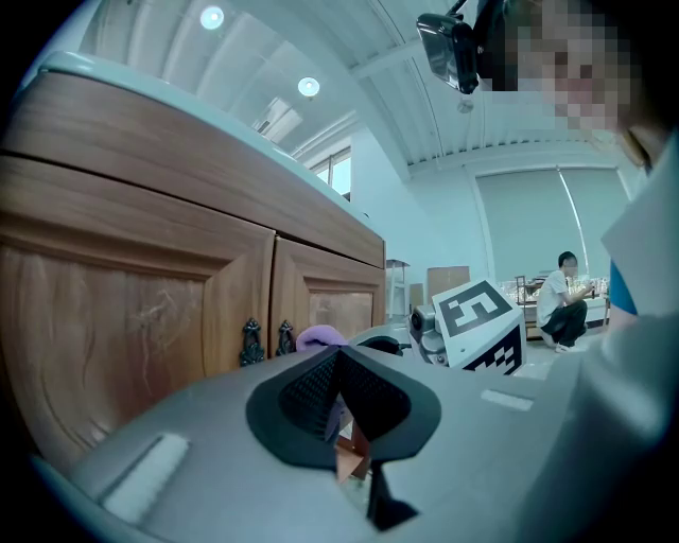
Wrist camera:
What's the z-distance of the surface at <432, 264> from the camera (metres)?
The surface at <432, 264> sits about 2.385m away.
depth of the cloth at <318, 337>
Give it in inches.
It's 5.6in away.
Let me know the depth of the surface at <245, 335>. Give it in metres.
Approximately 0.112m.
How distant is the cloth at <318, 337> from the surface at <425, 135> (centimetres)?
About 310.5cm apart.
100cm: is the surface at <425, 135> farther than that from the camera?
yes
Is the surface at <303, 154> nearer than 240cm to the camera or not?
no
